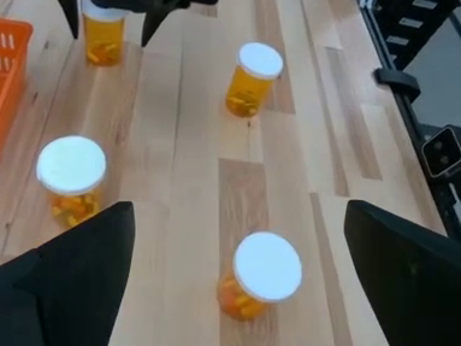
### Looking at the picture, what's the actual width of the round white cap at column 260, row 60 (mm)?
44

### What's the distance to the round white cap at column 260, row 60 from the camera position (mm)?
375

